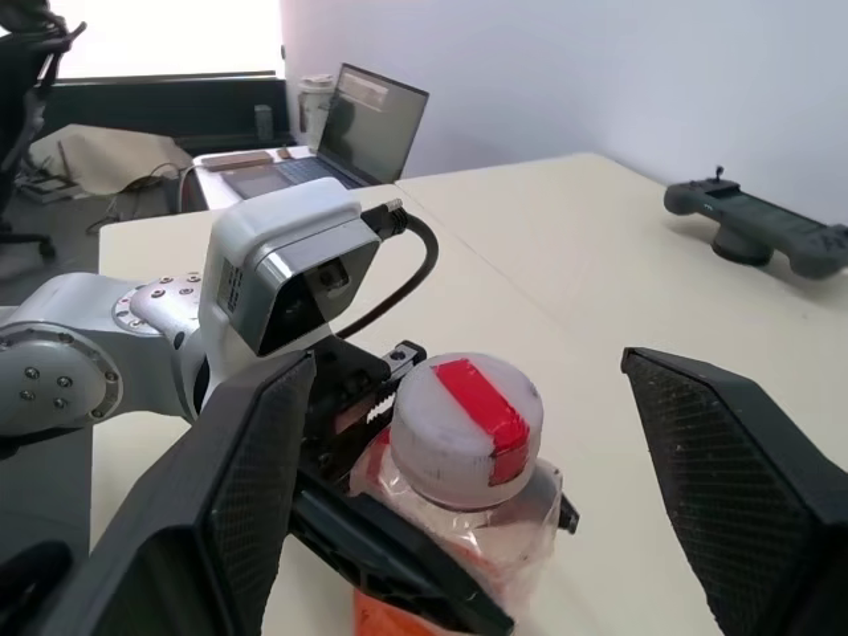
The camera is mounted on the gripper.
The white-and-red cap lies at roughly 12.2 cm from the camera.
Between the bottle at (455, 467) and the laptop, the one that lies farther from the camera is the laptop.
The width of the white-and-red cap is 3.5 cm.
